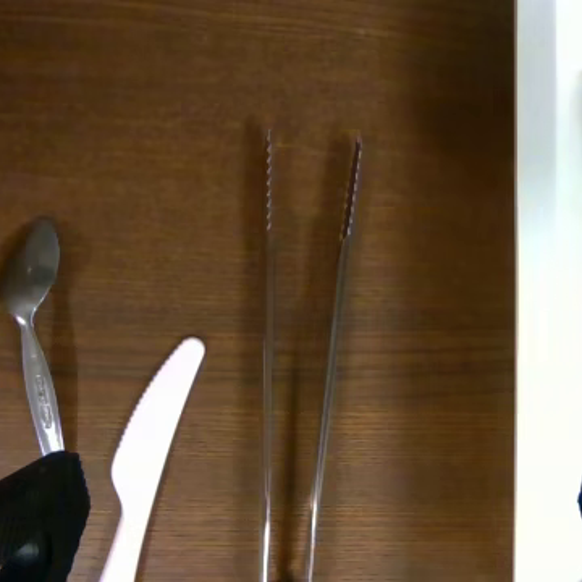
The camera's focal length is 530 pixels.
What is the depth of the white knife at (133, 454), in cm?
24.4
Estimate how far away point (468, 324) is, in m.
0.252
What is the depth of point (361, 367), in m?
0.247
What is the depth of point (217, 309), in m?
0.242
